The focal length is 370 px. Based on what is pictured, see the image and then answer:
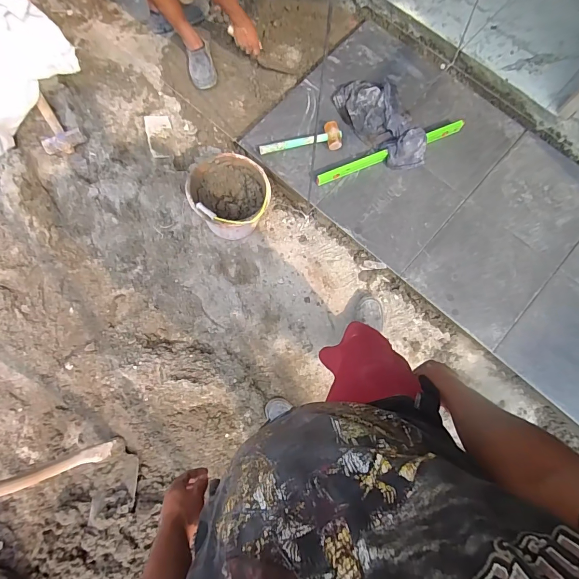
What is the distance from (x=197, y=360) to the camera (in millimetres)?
1324

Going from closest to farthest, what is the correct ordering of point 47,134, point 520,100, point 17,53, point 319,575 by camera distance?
point 319,575 → point 17,53 → point 47,134 → point 520,100

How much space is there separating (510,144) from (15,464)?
2276mm

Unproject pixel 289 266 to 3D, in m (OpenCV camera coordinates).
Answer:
(0.001, -0.089, 1.423)

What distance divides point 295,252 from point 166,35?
1.231m

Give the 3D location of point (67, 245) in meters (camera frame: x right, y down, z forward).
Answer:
(-0.842, -0.166, 1.422)

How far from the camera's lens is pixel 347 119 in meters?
1.520

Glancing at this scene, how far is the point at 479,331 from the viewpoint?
1.302m

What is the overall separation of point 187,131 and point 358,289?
979mm

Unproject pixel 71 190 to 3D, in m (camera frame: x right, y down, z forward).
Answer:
(-0.816, -0.371, 1.402)

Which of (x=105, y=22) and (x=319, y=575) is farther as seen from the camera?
(x=105, y=22)

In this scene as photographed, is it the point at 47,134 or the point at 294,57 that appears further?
the point at 294,57

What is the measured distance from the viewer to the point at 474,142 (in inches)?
61.29

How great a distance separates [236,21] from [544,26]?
1371 millimetres

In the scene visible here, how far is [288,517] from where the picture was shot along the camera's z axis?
29.0 centimetres

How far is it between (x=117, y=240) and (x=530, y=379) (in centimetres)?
156.1

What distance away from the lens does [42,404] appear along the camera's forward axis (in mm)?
1393

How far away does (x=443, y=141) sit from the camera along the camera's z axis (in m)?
1.537

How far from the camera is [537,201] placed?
4.814 ft

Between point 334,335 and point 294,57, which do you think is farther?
point 294,57

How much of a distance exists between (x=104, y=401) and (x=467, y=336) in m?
1.343

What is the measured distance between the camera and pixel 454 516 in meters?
0.221

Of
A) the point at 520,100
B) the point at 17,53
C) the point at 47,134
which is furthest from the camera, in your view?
the point at 520,100
